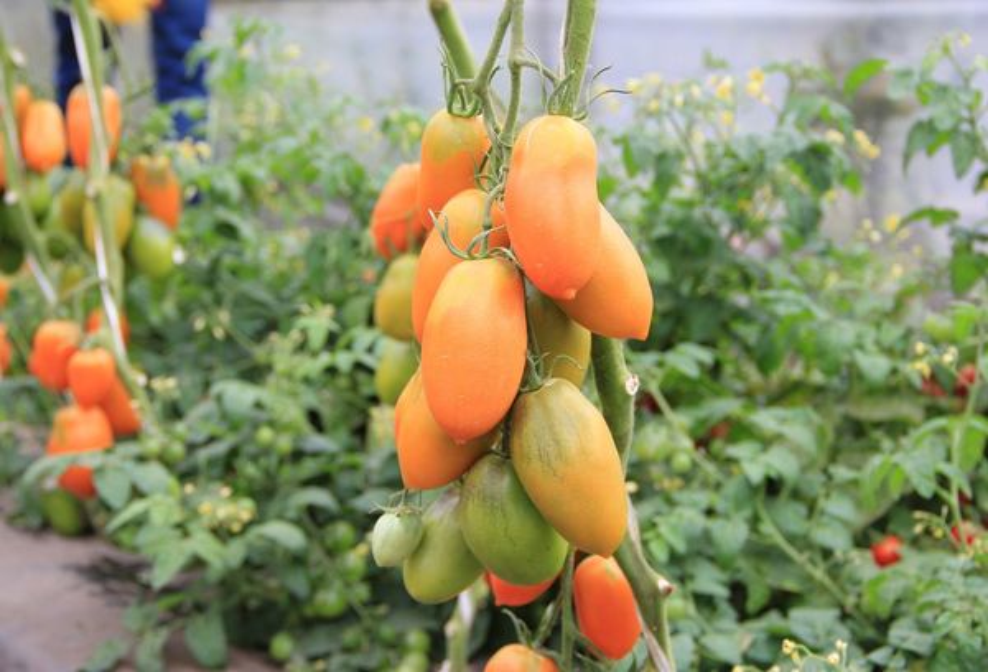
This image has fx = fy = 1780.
how long is the elongated plum tomato at pixel (475, 346) actually, not in the image
Answer in millimetres.
About 84mm.
Could you tell me how far apart the elongated plum tomato at pixel (475, 346) and the green tomato at pixel (152, 247) really are? Answer in millimetres.
About 912mm.
To pick up the elongated plum tomato at pixel (475, 346), how wide is it across? Answer in millimetres.
About 47mm.
open gripper how much for the yellow-orange tomato at pixel (554, 205)? Answer in millimetres.
About 42mm.
